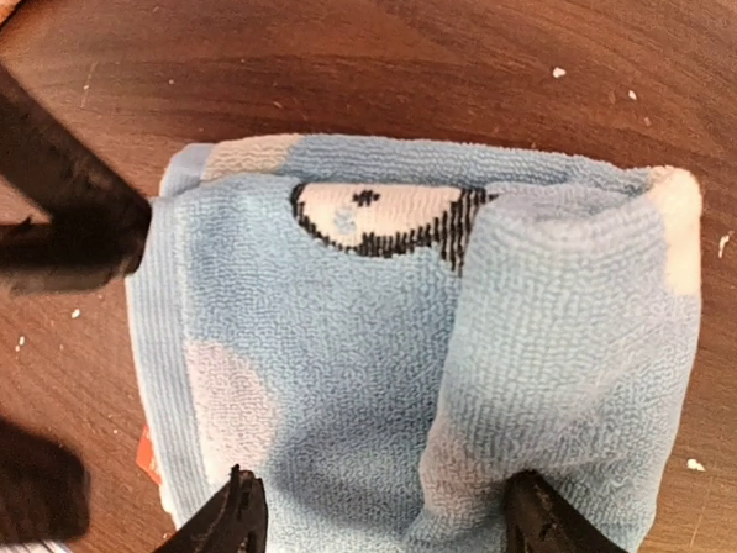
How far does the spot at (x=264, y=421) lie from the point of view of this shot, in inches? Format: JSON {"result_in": 4.0}
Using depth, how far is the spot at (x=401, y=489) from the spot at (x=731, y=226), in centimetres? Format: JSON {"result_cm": 11.6}
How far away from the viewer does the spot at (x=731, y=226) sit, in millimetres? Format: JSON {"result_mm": 86}
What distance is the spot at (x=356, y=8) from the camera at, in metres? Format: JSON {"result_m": 0.103}
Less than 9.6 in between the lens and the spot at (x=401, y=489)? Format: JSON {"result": true}
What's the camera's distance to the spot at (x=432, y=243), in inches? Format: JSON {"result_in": 3.4}
